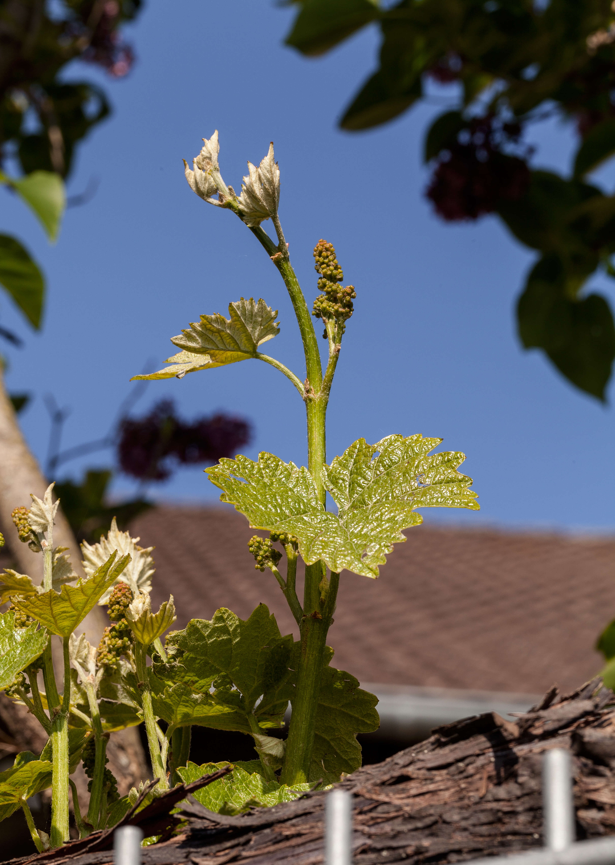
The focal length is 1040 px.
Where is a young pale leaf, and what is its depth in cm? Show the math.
Position in the image: (353, 492)
Edge pixels: (220, 500), (472, 492)
Size in the image = sqrt((472 - 220)^2 + (500 - 492)^2) = 252 px
True size ≈ 6.9 cm
Distance = focal length * true size / size in the image = 1040 * 6.9 / 252 = 28.5 cm
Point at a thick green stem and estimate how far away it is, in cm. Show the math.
Position in the image: (60, 763)
Edge pixels: (56, 846), (67, 637)
Size in the image = sqrt((67 - 56)^2 + (846 - 637)^2) = 209 px
True size ≈ 5.6 cm
Distance = focal length * true size / size in the image = 1040 * 5.6 / 209 = 27.9 cm
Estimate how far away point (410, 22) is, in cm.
44.7
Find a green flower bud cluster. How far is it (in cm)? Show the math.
Position in the image: (331, 288)
Edge pixels: (323, 240), (340, 335)
Size in the image = sqrt((340 - 323)^2 + (335 - 240)^2) = 97 px
True size ≈ 2.8 cm
Distance = focal length * true size / size in the image = 1040 * 2.8 / 97 = 30.0 cm
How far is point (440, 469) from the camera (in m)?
0.289
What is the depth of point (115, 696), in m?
0.307
